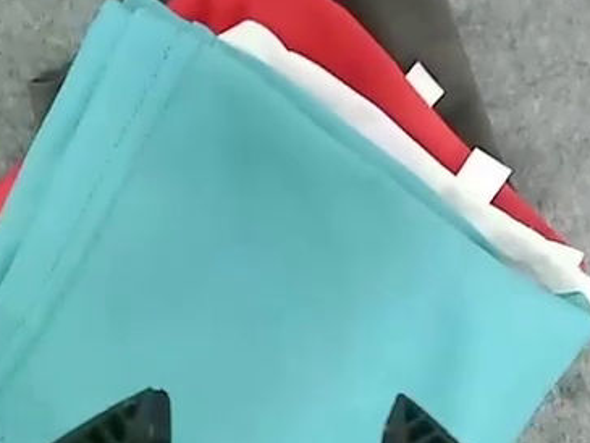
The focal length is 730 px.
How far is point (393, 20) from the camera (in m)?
0.250
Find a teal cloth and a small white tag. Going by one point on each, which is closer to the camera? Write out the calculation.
Teal cloth: pixel (202, 241), depth ~ 20.5 cm
Small white tag: pixel (419, 76), depth ~ 24.8 cm
Compare the depths: 20.5 < 24.8
Closer: teal cloth
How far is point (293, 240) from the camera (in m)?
0.204
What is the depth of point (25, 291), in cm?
21.5
